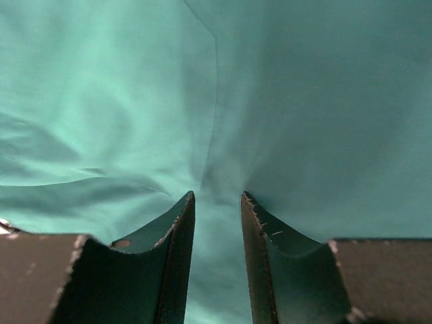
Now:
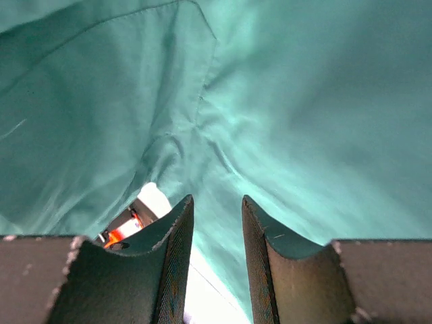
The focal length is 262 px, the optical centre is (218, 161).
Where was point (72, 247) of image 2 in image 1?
on the gripper
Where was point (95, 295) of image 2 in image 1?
on the gripper
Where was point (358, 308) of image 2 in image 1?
on the gripper
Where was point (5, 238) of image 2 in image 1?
on the gripper
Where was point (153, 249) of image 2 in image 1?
on the gripper
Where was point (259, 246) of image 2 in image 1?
on the gripper
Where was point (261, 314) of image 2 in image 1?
on the gripper
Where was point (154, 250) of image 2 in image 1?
on the gripper
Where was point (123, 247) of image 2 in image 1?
on the gripper
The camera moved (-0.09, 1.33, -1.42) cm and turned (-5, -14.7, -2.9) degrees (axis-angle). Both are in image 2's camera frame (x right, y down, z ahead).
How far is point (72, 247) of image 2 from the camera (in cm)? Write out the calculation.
In image 1: it moves with the camera, so can't triangulate
Estimated depth ≈ 3.6 cm
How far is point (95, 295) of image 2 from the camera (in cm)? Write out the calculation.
In image 1: it moves with the camera, so can't triangulate
Estimated depth ≈ 4.1 cm
